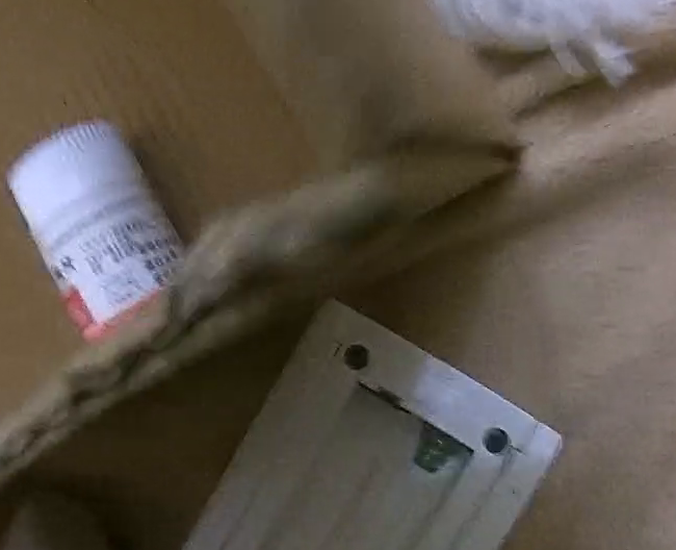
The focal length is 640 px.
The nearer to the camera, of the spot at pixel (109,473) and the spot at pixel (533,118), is the spot at pixel (533,118).
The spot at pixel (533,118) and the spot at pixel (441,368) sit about 4.5 centimetres from each other.
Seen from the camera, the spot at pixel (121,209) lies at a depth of 12.1 centimetres.
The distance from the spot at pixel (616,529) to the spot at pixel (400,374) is 4.3 centimetres.
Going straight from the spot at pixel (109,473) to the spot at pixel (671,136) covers 13.7 centimetres.
